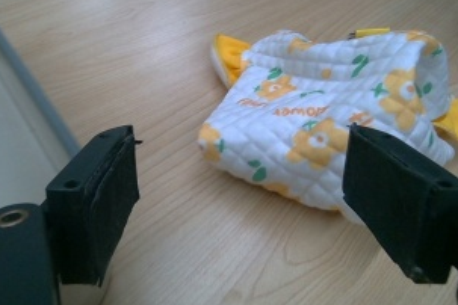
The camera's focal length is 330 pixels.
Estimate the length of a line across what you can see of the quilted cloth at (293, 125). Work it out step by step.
Real size ≈ 12.2 cm
Edges: (203, 124), (433, 127)
Apparent size = √((433 − 203)² + (127 − 124)²) = 230 px
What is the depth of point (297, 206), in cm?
20.8
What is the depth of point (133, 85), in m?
0.276
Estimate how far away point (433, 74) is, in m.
0.190
